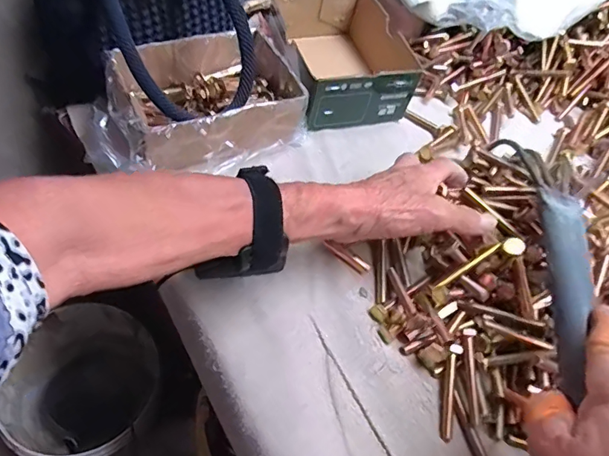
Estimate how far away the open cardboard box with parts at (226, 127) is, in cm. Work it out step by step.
Endpoints: (110, 114), (300, 81)
Real size ≈ 19.0 cm
Apparent size = √((300 - 110)² + (114 - 81)²) = 193 px
Focal length ≈ 460 px
Depth = focal length · real size / apparent size = 460 · 19.0 / 193 = 45.3 cm
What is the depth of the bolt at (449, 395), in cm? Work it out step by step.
Endpoints: (450, 347), (443, 441)
Real size ≈ 6.8 cm
Apparent size = √((450 - 443)² + (441 - 347)²) = 94 px
Depth = focal length · real size / apparent size = 460 · 6.8 / 94 = 33.3 cm
